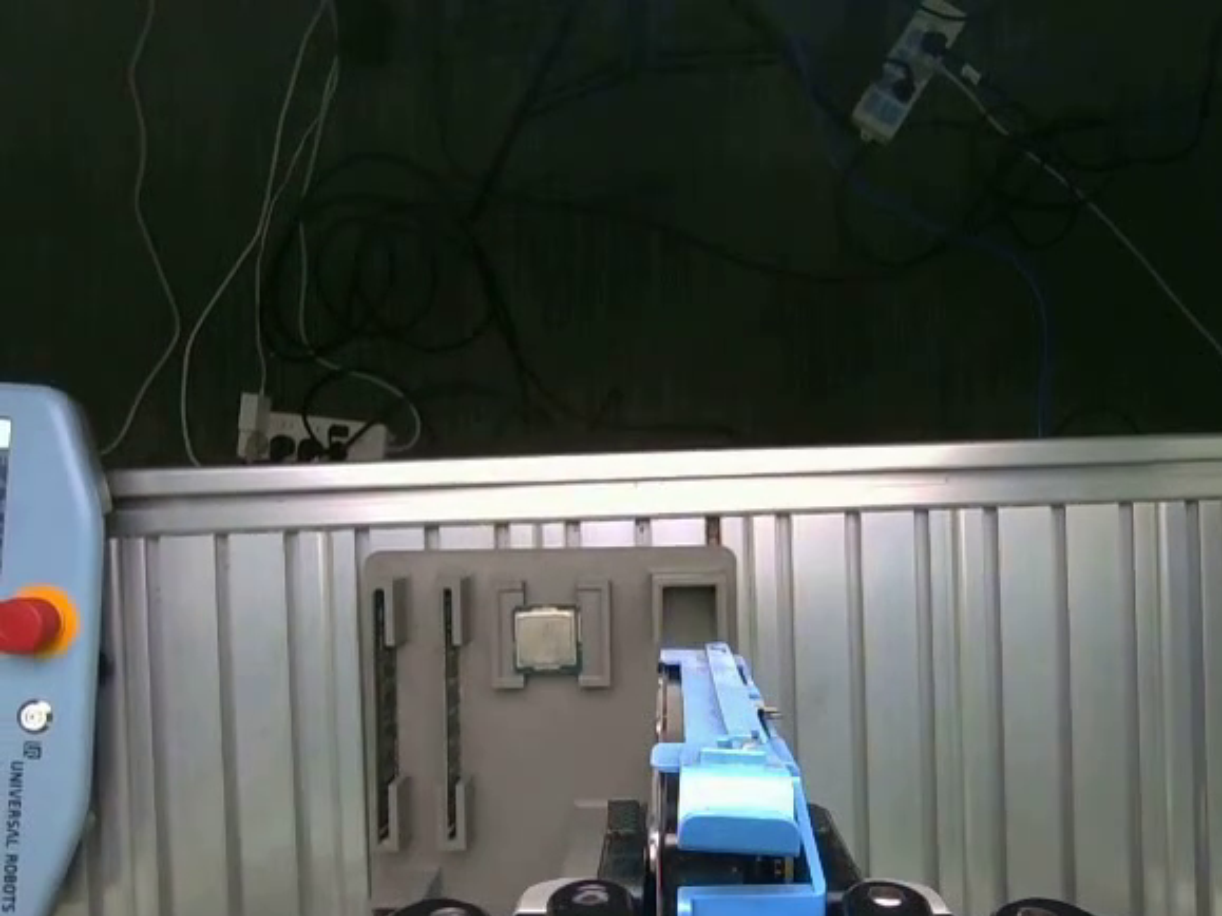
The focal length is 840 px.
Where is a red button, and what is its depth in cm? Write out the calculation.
Position in the image: (30, 621)
Opposite edges: (30, 598), (30, 653)
Size in pixels = 653 − 598 = 55 px
Physical size ≈ 2.8 cm
Depth = focal length × physical size ÷ size in pixels = 840 × 2.8 ÷ 55 = 42.8 cm
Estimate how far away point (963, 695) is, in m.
0.48
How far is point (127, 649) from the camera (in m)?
0.47
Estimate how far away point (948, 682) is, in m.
0.48
